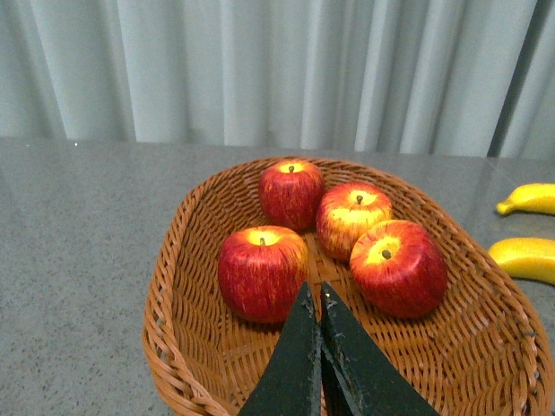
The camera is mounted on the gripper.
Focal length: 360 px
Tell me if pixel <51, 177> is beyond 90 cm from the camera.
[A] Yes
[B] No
B
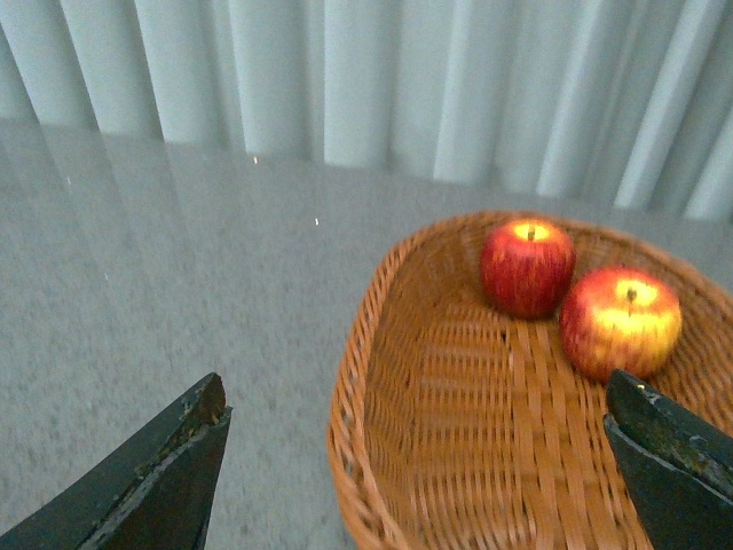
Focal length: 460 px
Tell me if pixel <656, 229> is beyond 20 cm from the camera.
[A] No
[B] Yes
B
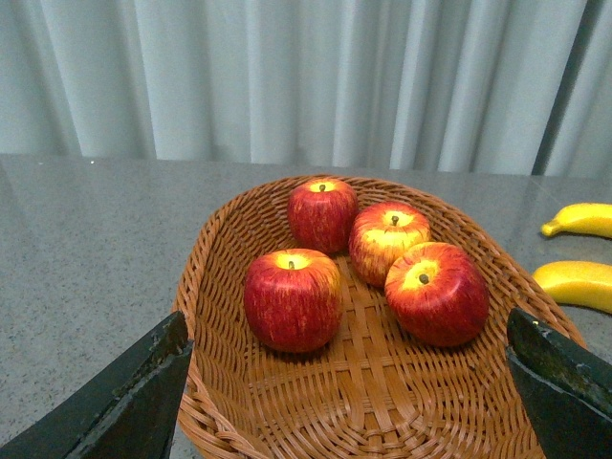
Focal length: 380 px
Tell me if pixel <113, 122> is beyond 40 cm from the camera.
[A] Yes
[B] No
A
